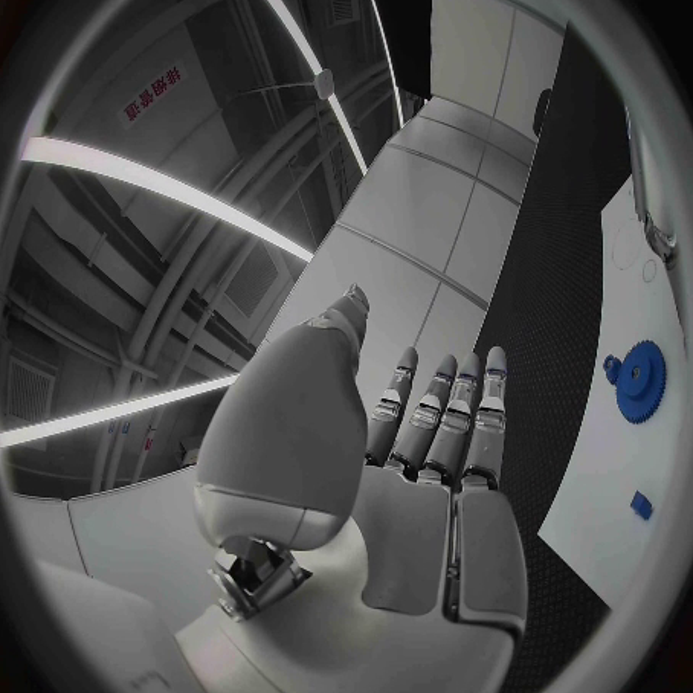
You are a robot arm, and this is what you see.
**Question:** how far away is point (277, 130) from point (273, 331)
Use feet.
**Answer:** roughly 7.8 ft

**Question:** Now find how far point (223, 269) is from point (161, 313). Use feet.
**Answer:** roughly 3.1 ft

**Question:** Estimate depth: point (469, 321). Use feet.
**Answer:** roughly 3.5 ft

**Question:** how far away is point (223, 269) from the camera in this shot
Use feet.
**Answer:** roughly 7.5 ft

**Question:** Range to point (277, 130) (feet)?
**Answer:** roughly 6.7 ft

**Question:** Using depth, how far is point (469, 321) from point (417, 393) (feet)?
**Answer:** roughly 1.5 ft

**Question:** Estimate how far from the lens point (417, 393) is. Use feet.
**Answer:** roughly 3.3 ft

